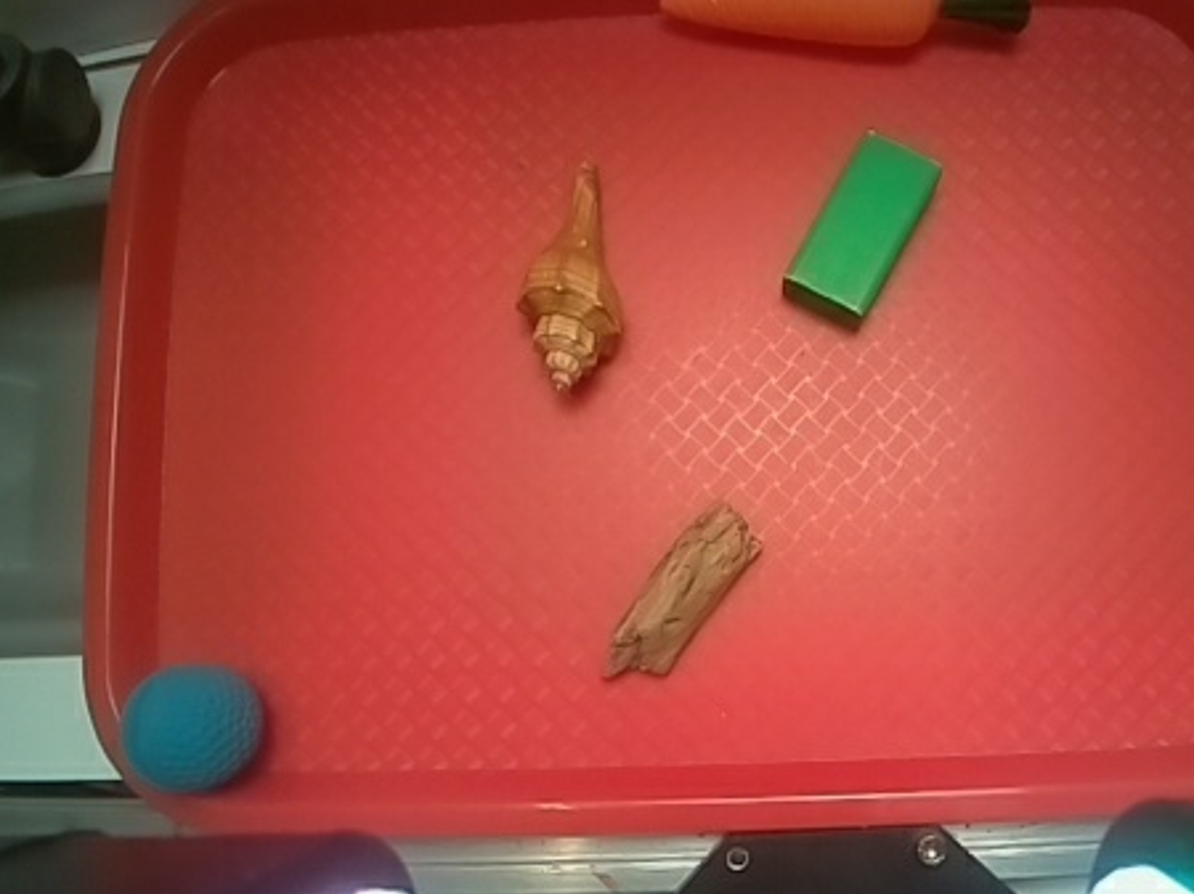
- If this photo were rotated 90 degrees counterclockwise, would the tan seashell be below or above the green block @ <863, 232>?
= below
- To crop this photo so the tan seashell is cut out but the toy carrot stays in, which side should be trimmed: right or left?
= left
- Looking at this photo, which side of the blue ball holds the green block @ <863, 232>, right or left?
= right
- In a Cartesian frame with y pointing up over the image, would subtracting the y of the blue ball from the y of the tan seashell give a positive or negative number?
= positive
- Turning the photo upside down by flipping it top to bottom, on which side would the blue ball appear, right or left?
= left
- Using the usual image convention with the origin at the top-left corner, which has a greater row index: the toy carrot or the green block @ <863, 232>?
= the green block
